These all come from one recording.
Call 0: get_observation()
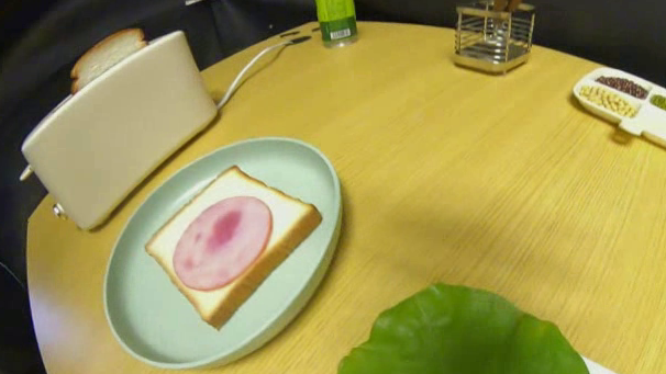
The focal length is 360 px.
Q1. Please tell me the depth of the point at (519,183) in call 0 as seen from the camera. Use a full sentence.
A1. The point at (519,183) in call 0 is at a depth of 10.0 inches.

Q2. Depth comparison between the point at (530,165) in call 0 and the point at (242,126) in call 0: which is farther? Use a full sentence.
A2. Between the point at (530,165) in call 0 and the point at (242,126) in call 0, the more distant from the lens is the point at (242,126) in call 0.

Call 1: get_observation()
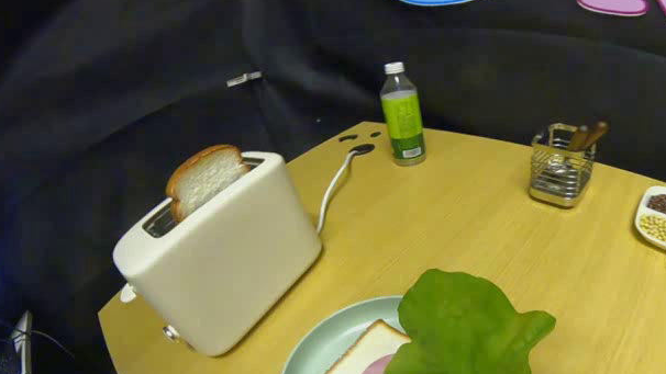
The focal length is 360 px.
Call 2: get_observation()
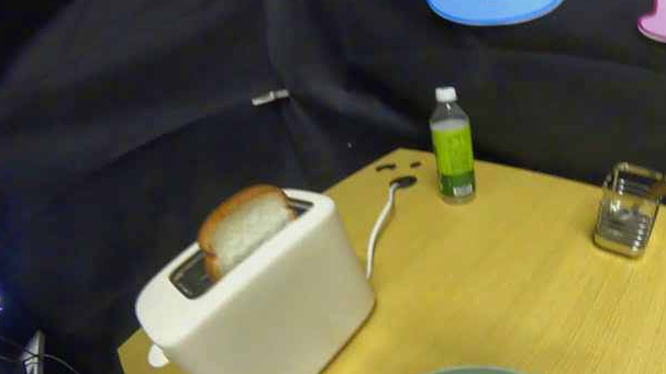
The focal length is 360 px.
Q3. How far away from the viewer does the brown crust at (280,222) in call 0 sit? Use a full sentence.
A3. The range from the camera to the brown crust at (280,222) in call 0 is 9.8 inches.

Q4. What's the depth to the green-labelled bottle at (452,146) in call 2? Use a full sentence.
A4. Seen from the camera, the green-labelled bottle at (452,146) in call 2 lies at a depth of 21.2 inches.

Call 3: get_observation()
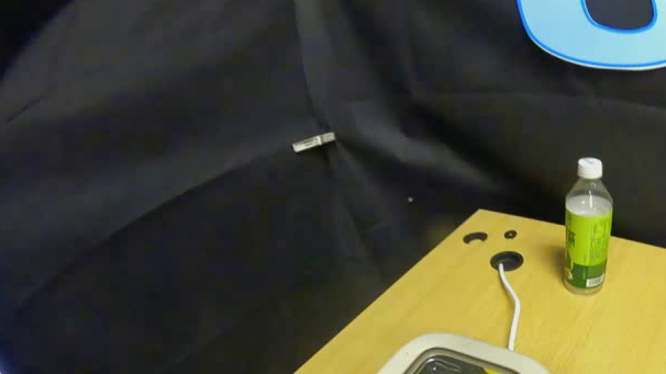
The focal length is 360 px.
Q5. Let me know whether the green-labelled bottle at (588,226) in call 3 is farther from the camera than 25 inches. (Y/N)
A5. N

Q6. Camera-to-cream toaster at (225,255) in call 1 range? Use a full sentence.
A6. The cream toaster at (225,255) in call 1 has a depth from the camera of 14.5 inches.

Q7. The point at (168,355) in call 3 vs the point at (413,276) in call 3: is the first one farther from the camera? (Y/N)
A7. Y

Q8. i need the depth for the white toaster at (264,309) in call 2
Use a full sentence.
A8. Seen from the camera, the white toaster at (264,309) in call 2 lies at a depth of 11.6 inches.

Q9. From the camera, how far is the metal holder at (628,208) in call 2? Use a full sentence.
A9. The metal holder at (628,208) in call 2 sits 12.6 inches from the camera.

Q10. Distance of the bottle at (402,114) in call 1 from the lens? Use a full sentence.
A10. The depth of the bottle at (402,114) in call 1 is 23.7 inches.

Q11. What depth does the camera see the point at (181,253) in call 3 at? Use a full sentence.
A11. The camera is separated from the point at (181,253) in call 3 by 34.3 inches.

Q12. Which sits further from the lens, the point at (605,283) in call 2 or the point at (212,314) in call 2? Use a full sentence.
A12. From the camera's viewpoint, the farther of the point at (212,314) in call 2 and the point at (605,283) in call 2 is the point at (605,283) in call 2.

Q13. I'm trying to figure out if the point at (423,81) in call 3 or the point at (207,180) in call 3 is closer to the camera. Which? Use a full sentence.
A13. Of the point at (423,81) in call 3 and the point at (207,180) in call 3, the camera is closer to the point at (423,81) in call 3.

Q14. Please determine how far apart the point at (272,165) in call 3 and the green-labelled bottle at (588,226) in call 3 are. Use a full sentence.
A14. Going straight from the point at (272,165) in call 3 to the green-labelled bottle at (588,226) in call 3 covers 31.0 inches.

